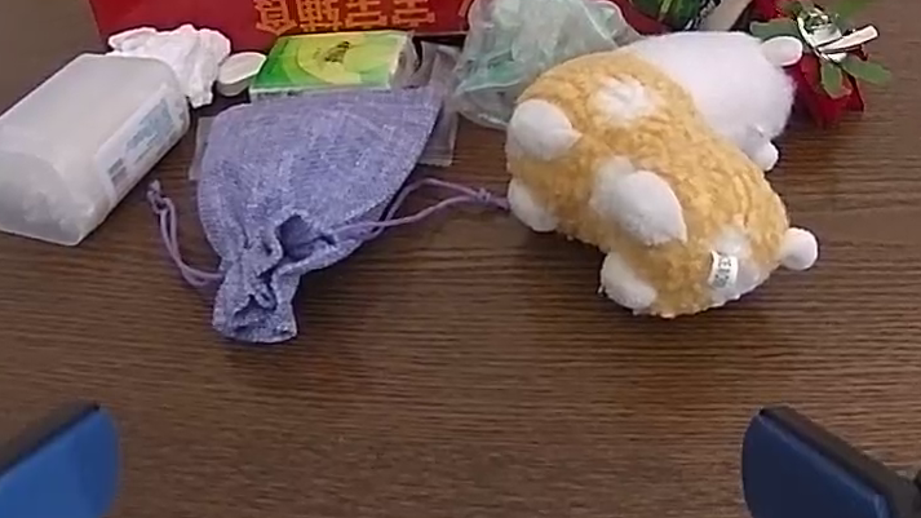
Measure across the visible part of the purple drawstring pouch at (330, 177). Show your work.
True size ≈ 12.1 cm
Endpoints: (181, 274), (440, 107)
Size in the image = √((440 - 181)² + (274 - 107)²) = 308 px
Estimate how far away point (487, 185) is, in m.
0.37
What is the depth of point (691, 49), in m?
0.33
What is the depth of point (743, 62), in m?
0.33
